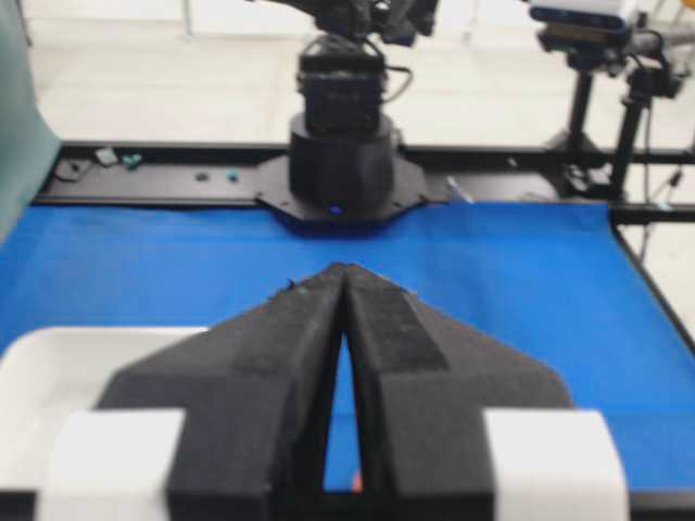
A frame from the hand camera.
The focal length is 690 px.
What's the camera's distance to pixel (442, 183)? Use a full sentence.
The camera is separated from pixel (442, 183) by 87.7cm.
What's the camera's distance to pixel (185, 469)? Use a full sentence.
The camera is separated from pixel (185, 469) by 7.1cm.
What's the camera's distance to pixel (83, 179)? Use a full sentence.
The camera is separated from pixel (83, 179) by 85.7cm.
What's the camera's distance to pixel (184, 376)? Use a full sentence.
The camera is separated from pixel (184, 376) by 8.5cm.
What's the camera's distance to pixel (149, 473)? Use a full sentence.
The camera is separated from pixel (149, 473) by 7.1cm.
